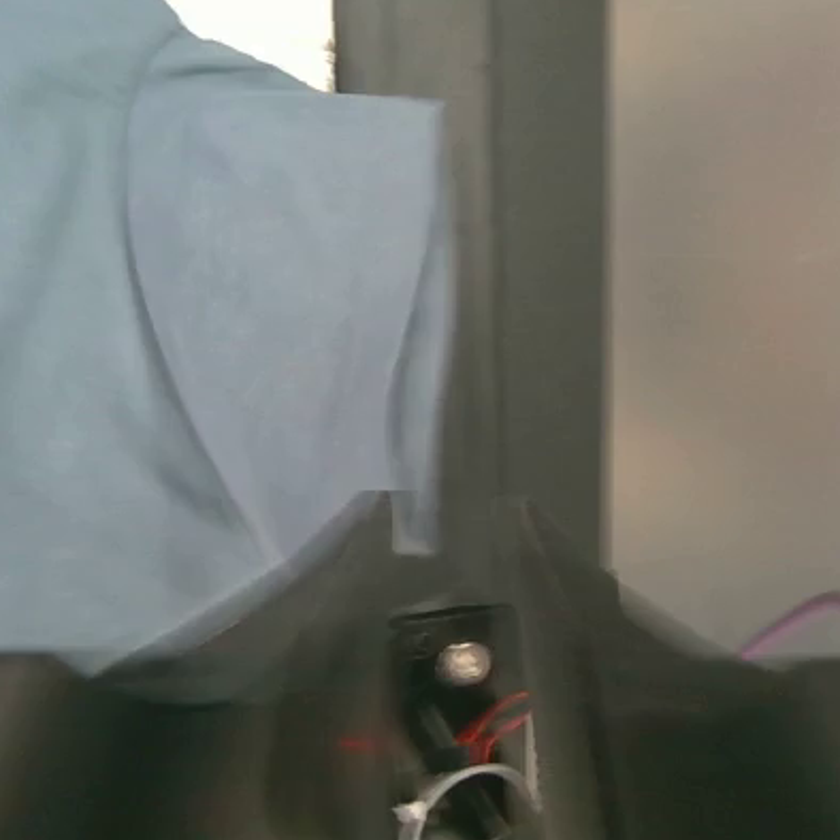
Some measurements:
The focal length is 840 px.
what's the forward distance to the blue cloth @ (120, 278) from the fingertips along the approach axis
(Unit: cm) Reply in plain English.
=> Projected onto the approach axis, the distance from the fingertips to the blue cloth @ (120, 278) comes to 16cm.
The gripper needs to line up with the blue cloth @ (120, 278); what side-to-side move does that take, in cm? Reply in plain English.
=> Measured sideways from the fingers, the position of the blue cloth @ (120, 278) is 13cm to the left.
